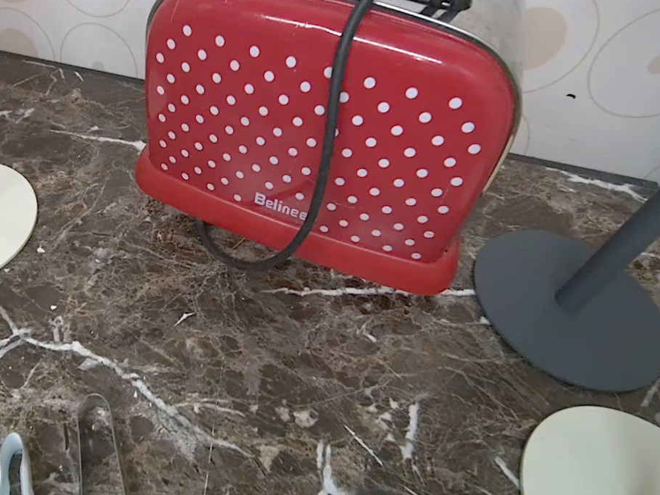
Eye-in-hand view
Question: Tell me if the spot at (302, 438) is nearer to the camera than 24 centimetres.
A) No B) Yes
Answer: A)

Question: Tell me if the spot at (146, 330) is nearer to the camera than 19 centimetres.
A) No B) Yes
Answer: A)

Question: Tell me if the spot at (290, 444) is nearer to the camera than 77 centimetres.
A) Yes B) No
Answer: A)

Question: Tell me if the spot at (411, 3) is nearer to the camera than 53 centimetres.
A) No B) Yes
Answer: B)

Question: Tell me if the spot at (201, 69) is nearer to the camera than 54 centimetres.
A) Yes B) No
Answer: A)

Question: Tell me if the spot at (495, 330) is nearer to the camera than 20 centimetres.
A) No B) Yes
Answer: A)

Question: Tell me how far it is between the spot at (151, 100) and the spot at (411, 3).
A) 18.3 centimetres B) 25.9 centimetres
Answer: A)

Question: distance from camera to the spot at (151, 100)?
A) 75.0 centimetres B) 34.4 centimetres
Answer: B)

